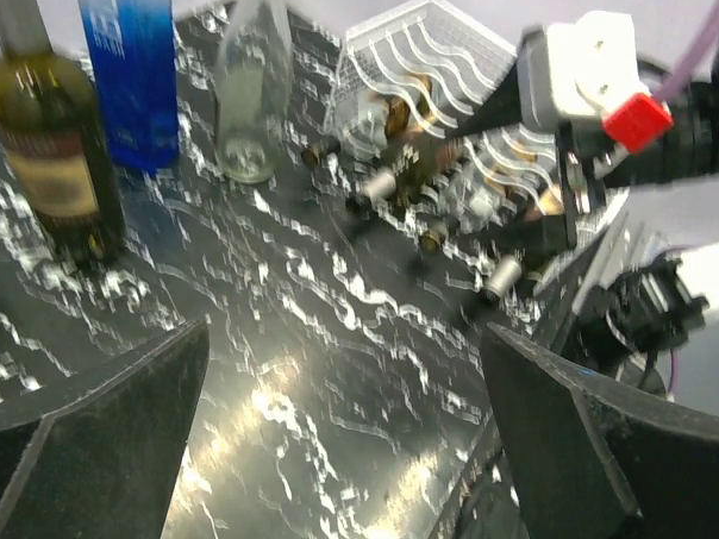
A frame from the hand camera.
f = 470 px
Operator: What is the true 3D distance from the spot at pixel (29, 387) to the spot at pixel (660, 230)? (Unit: centimeters) Round it. Return JSON.
Robot: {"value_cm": 86}
Operator: What is the true 3D distance from the spot at pixel (436, 525) to the spot at pixel (489, 493)? (Unit: centimeters) Round it. Return JSON.
Robot: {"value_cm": 7}
Operator: What is the true 3D distance from the spot at pixel (194, 181) to the spot at pixel (593, 502)? (Unit: centimeters) Round it. Return JSON.
Robot: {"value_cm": 56}
Operator: nearer the camera? the spot at pixel (593, 502) or the spot at pixel (29, 387)
Return JSON.
Robot: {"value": "spot at pixel (593, 502)"}
Operator: Work out which of the spot at pixel (660, 230) and the spot at pixel (436, 525) is closer to the camera. Return JSON.
Robot: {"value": "spot at pixel (436, 525)"}
Operator: How far off is the spot at pixel (263, 73) from whoever took this picture? (Unit: centimeters) Round it. Return JSON.
Robot: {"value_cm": 48}
Operator: What's the camera depth reading for the spot at pixel (194, 181)? (Unit: centimeters) Round it. Return JSON.
Robot: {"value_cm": 56}
Operator: Distance from camera to the spot at pixel (489, 493): does it exceed 70 cm? Return JSON.
Robot: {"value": false}
